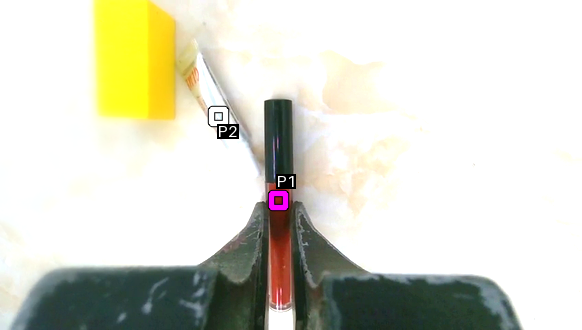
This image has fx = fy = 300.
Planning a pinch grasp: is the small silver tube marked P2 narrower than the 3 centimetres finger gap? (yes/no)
yes
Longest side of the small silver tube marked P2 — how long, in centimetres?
7.0 centimetres
